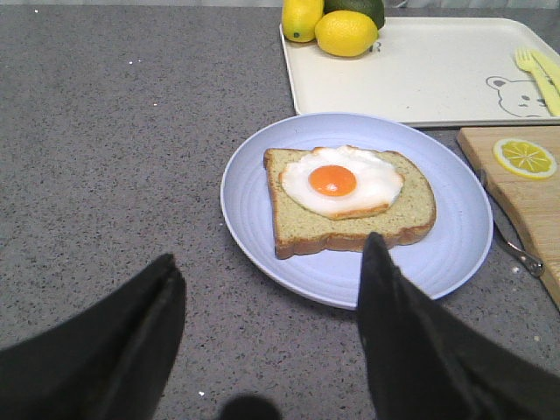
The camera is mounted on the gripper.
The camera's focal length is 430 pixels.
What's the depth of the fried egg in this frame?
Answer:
36 centimetres
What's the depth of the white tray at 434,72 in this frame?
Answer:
57 centimetres
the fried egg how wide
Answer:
11 centimetres
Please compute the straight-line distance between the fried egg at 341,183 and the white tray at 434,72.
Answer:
30 centimetres
